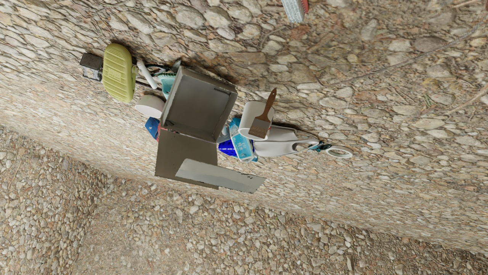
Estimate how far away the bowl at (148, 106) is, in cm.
120.6
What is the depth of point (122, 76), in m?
0.933
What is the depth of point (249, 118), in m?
1.017
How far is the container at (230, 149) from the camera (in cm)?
132.4
